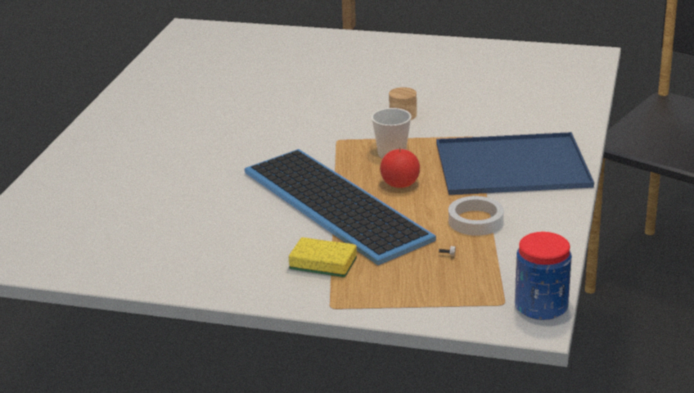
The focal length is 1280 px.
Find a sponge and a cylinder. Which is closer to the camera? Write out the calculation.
Sponge: at (322, 257), depth ≈ 218.0 cm
Cylinder: at (403, 100), depth ≈ 266.9 cm
Depths: 218.0 < 266.9
Closer: sponge
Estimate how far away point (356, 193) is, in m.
2.392
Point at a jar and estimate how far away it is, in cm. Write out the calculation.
Position in the image: (543, 275)
Edge pixels: (541, 319), (544, 232)
Apparent span = √((544 - 541)² + (319 - 232)²) = 87 px
Real span ≈ 14.0 cm
Distance from the camera = focal length × real span / apparent span = 1280 × 14.0 / 87 = 206.0 cm
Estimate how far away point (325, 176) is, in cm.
245.5
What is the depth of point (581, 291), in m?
3.584
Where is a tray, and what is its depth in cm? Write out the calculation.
Position in the image: (513, 164)
Edge pixels: (442, 167), (584, 159)
Apparent span = √((584 - 442)² + (167 - 159)²) = 142 px
Real span ≈ 27.9 cm
Distance from the camera = focal length × real span / apparent span = 1280 × 27.9 / 142 = 251.5 cm
